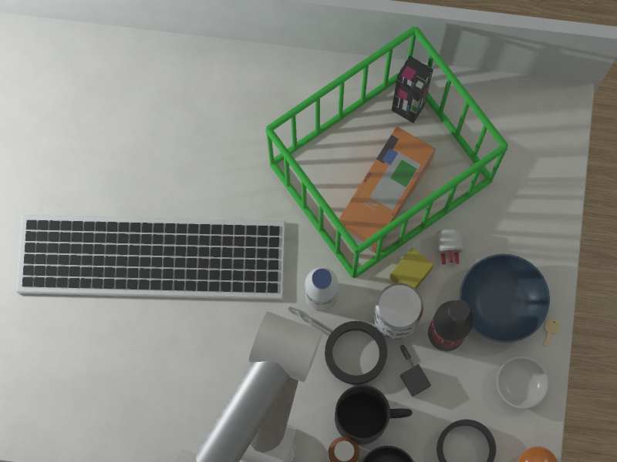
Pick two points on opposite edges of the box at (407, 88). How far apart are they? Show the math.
Physical size ~ 5.2 cm
Opposite edges: (395, 85), (427, 93)
Size in the image = sqrt((427 - 395)**2 + (93 - 85)**2) = 33 px
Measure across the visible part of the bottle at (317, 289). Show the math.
Physical size ~ 4.9 cm
Opposite edges: (305, 289), (337, 289)
Size in the image = 337 - 305 = 32 px
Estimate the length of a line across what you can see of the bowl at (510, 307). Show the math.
Physical size ~ 14.3 cm
Opposite edges: (489, 257), (523, 338)
Size in the image = sqrt((523 - 489)**2 + (338 - 257)**2) = 88 px
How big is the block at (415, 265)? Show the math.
Physical size ~ 5.5 cm
Opposite edges: (402, 282), (423, 256)
Size in the image = sqrt((423 - 402)**2 + (282 - 256)**2) = 33 px
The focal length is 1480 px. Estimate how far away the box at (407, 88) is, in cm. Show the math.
Distance = focal length * physical size / size in the image = 1480 * 5.2 / 33 = 233.2 cm
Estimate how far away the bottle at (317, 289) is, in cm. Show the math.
Distance = focal length * physical size / size in the image = 1480 * 4.9 / 32 = 226.6 cm
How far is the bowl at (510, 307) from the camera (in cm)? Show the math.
Distance = focal length * physical size / size in the image = 1480 * 14.3 / 88 = 240.5 cm
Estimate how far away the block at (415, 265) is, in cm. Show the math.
Distance = focal length * physical size / size in the image = 1480 * 5.5 / 33 = 246.7 cm
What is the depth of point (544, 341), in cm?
239.5
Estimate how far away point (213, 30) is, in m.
2.478
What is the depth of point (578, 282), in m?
3.313
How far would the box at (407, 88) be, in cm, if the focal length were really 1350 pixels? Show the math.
Distance = focal length * physical size / size in the image = 1350 * 5.2 / 33 = 212.7 cm
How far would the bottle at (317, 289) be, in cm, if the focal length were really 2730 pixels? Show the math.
Distance = focal length * physical size / size in the image = 2730 * 4.9 / 32 = 418.0 cm
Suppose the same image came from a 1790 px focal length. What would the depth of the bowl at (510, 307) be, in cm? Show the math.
Distance = focal length * physical size / size in the image = 1790 * 14.3 / 88 = 290.9 cm
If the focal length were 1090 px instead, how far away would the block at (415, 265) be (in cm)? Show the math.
Distance = focal length * physical size / size in the image = 1090 * 5.5 / 33 = 181.7 cm
